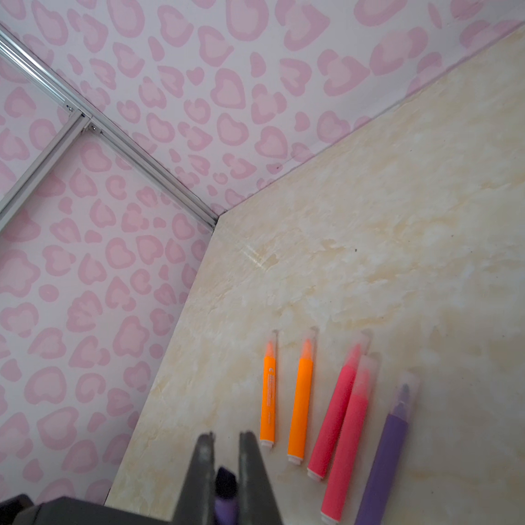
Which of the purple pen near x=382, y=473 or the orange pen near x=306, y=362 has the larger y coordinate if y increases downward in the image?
the purple pen
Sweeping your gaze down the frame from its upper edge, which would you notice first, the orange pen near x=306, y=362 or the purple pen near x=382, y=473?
the orange pen
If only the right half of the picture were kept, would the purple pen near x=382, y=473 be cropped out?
no
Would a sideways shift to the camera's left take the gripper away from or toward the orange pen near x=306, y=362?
away from
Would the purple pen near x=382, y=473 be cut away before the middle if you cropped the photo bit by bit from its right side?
yes
